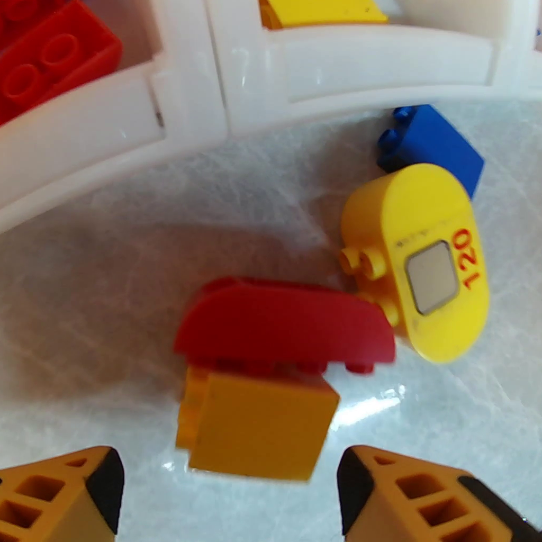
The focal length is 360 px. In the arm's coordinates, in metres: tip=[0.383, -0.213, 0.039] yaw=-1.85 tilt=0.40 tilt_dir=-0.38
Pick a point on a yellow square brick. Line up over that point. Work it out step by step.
Yellow square brick: at (258, 423)
Going straight down, the gripper lands at: (202, 447)
Error right in the picture ≈ 0.015 m
Error up in the picture ≈ 0.007 m
Picture right, in the arm's axes = (cos(yaw), sin(yaw)) = (cos(-1.85), sin(-1.85)) = (-0.276, -0.961)
Picture up, in the arm's axes = (-sin(yaw), cos(yaw)) = (0.961, -0.276)
Move = error right * picture right + error up * picture up = 0.015 * (-0.276, -0.961) + 0.007 * (0.961, -0.276) = (0.003, -0.016) m
Target = tip + move = (0.383, -0.213) + (0.003, -0.016) = (0.386, -0.229) m
Length of the move = sqrt(0.003^2 + (-0.016)^2) = 0.016 m
Lined up before the move (within 0.02 m)? 0.016 < 0.02, so yes
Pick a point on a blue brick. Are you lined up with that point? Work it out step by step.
Blue brick: at (435, 143)
Going straight down, the gripper lands at: (202, 447)
Error right in the picture ≈ 0.084 m
Error up in the picture ≈ 0.097 m
Picture right, in the arm's axes = (cos(yaw), sin(yaw)) = (cos(-1.85), sin(-1.85)) = (-0.276, -0.961)
Picture up, in the arm's axes = (-sin(yaw), cos(yaw)) = (0.961, -0.276)
Move = error right * picture right + error up * picture up = 0.084 * (-0.276, -0.961) + 0.097 * (0.961, -0.276) = (0.070, -0.107) m
Target = tip + move = (0.383, -0.213) + (0.070, -0.107) = (0.453, -0.320) m
Length of the move = sqrt(0.070^2 + (-0.107)^2) = 0.128 m
Lined up (within 0.02 m)? 0.128 >= 0.02, so no
